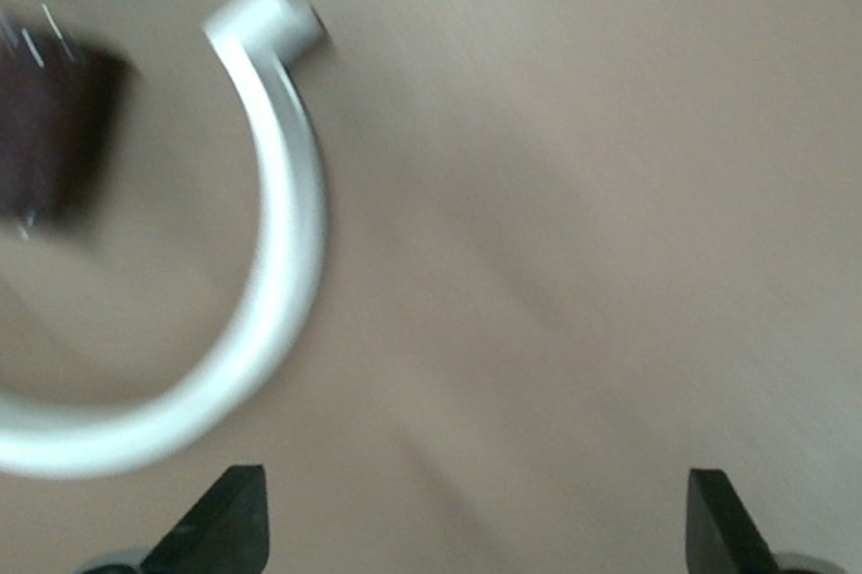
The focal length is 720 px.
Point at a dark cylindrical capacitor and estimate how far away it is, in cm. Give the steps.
Location: (43, 137)
Edge pixels: (22, 227), (68, 30)
Size in the image = sqrt((68 - 22)**2 + (227 - 30)**2) = 202 px
Real size ~ 6.1 cm
Depth = focal length * real size / size in the image = 720 * 6.1 / 202 = 21.7 cm
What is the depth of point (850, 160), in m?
0.216
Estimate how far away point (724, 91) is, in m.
0.216
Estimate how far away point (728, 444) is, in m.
0.227
